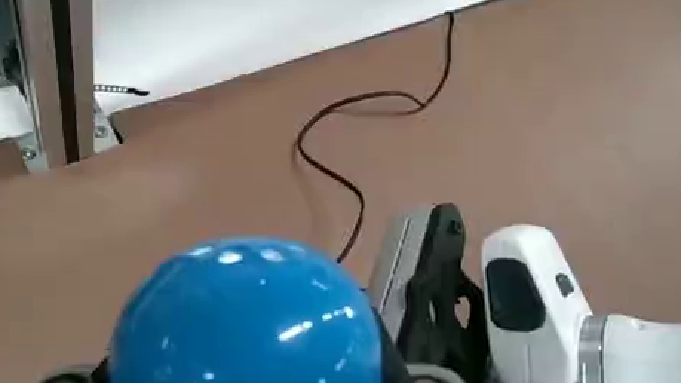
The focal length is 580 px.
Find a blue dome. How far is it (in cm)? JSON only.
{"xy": [245, 382], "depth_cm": 9.9}
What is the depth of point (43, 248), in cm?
43.1
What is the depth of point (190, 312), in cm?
10.4
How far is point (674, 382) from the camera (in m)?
0.218
